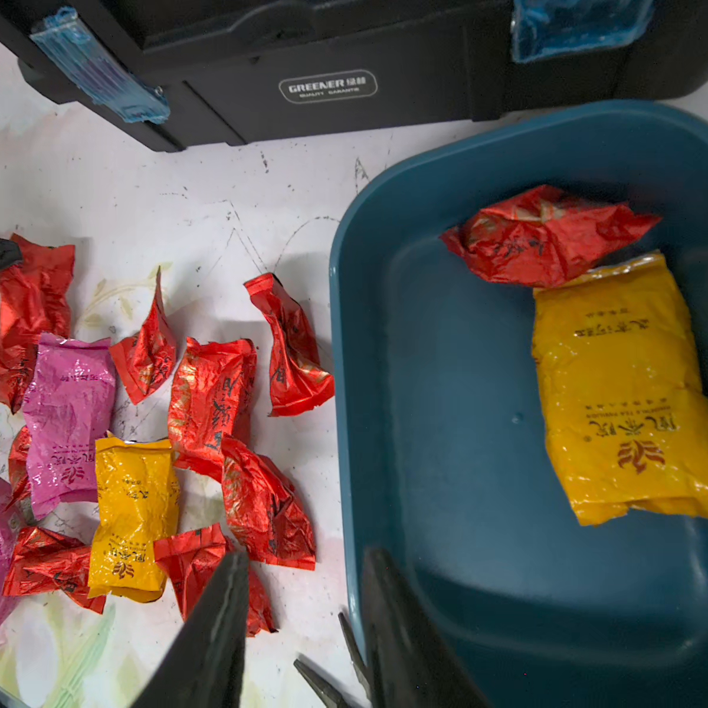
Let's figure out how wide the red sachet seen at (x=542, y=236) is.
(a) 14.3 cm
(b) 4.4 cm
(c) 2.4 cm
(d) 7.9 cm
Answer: (b)
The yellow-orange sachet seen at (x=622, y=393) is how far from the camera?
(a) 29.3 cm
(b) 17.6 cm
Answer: (b)
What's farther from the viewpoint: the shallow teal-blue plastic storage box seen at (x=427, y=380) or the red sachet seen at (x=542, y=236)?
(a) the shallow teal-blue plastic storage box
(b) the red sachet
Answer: (a)
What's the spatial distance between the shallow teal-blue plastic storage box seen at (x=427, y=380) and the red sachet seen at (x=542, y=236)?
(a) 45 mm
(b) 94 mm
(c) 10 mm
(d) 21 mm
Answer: (b)
